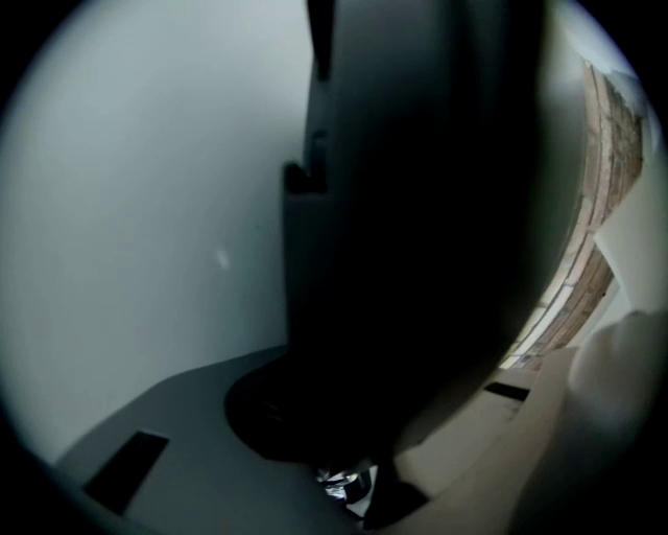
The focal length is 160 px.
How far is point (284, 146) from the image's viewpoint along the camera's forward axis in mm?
76
